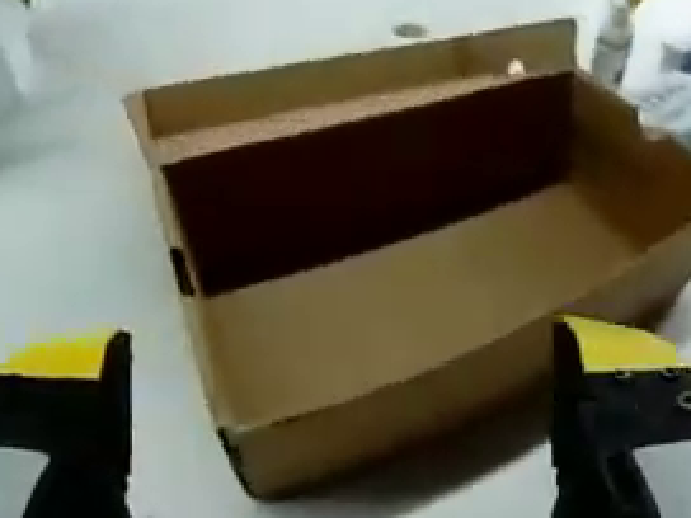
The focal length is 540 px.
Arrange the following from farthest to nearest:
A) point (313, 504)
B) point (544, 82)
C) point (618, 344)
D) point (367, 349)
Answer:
point (544, 82) > point (367, 349) > point (313, 504) > point (618, 344)

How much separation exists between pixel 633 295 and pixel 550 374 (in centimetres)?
5.8

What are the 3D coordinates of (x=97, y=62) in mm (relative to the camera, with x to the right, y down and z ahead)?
(-269, -198, 507)

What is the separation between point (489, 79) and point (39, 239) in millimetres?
371

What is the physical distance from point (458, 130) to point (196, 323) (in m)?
0.206

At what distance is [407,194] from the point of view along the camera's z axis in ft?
1.121

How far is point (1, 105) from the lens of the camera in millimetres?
447

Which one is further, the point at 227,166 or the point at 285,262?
the point at 285,262

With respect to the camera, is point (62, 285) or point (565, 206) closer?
point (62, 285)

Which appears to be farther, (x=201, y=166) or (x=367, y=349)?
(x=367, y=349)

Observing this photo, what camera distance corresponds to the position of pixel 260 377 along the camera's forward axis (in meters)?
0.285

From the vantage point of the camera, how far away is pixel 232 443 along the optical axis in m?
0.182

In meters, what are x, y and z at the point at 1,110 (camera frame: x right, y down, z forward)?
(-0.343, -0.124, 0.443)

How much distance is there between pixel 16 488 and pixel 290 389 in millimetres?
221

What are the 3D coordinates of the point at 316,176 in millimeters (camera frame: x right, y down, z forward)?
(-17, -47, 305)

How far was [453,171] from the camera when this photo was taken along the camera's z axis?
34.6 cm

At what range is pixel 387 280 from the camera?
33.2cm

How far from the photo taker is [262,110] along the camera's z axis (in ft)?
1.377

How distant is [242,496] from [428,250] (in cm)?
19.1

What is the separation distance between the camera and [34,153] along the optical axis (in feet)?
1.321

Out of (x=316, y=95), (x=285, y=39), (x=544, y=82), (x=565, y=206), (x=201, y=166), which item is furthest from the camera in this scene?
(x=285, y=39)

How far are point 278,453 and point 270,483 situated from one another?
0.037m

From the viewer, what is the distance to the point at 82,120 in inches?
17.21
